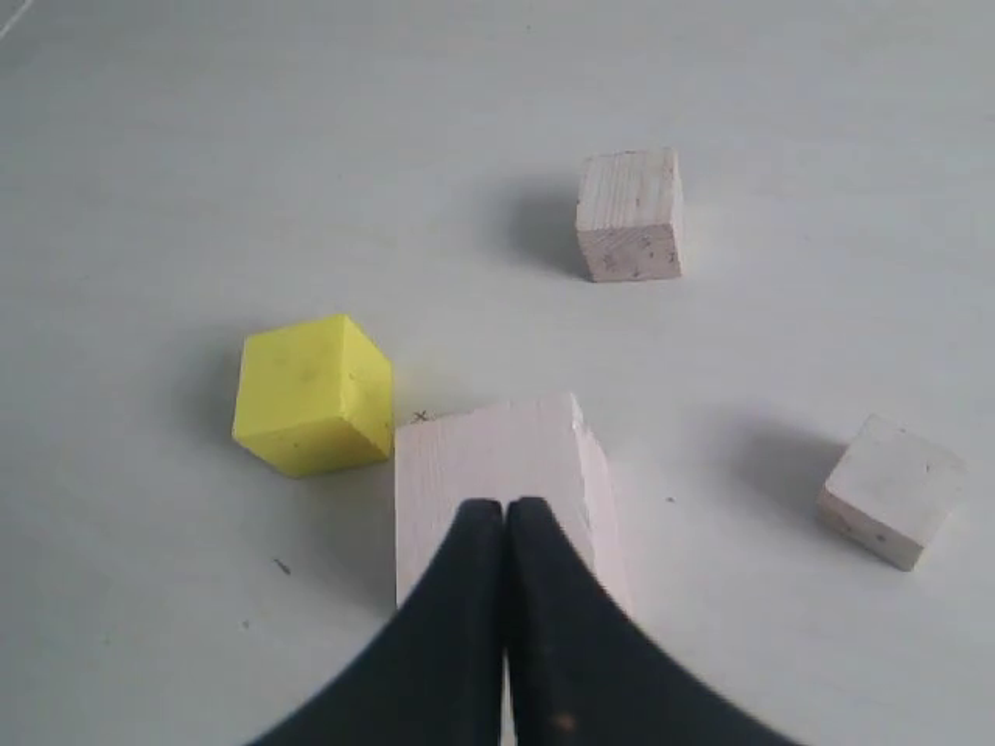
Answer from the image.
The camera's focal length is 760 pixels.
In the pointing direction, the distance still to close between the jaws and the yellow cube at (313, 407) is 24 centimetres.
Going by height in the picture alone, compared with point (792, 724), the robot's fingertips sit higher.
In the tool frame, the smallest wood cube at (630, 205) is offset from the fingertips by 7 centimetres right, 0 centimetres up and 29 centimetres forward.
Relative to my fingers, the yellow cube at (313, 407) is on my left.
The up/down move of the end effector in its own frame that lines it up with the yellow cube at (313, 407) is 9 centimetres down.
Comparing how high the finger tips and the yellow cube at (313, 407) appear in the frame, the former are lower.
